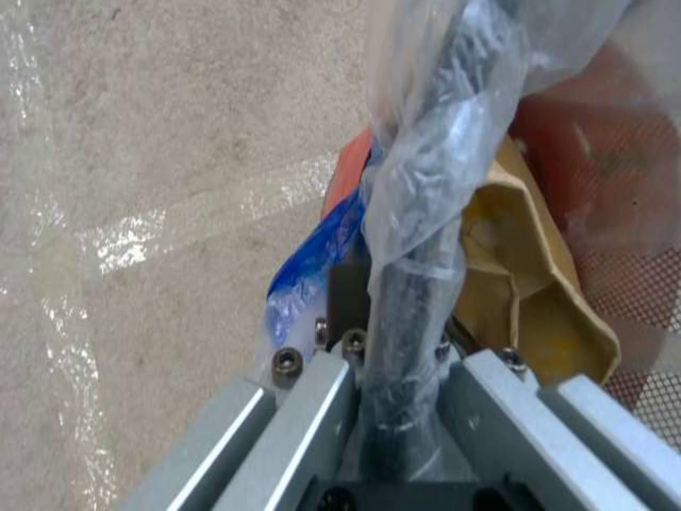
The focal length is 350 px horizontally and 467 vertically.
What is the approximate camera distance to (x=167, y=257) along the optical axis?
0.404 metres

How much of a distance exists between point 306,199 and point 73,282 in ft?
0.896

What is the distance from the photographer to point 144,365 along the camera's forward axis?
38.7 centimetres

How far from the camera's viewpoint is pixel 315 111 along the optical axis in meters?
0.464

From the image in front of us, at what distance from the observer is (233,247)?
0.422 meters

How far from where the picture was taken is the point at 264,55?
1.495 feet

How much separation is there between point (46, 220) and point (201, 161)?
0.172m

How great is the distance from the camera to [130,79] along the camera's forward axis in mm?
415

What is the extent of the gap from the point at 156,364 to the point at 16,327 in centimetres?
14.2

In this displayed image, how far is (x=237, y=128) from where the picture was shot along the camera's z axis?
0.438 metres

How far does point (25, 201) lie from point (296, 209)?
0.299 m

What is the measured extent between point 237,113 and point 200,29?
0.094m

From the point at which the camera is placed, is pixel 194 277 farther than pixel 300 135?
No

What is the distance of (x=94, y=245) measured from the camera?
38.8 centimetres

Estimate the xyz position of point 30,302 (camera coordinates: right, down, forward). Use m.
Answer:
(-0.333, 0.039, 0.369)

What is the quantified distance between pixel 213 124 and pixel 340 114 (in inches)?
6.53

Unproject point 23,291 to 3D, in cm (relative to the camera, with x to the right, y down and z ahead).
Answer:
(-34.0, 3.0, 36.9)

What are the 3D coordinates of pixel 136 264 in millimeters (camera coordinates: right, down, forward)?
(-233, 9, 396)

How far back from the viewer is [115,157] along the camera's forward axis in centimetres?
40.3

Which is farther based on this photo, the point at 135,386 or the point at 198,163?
the point at 198,163
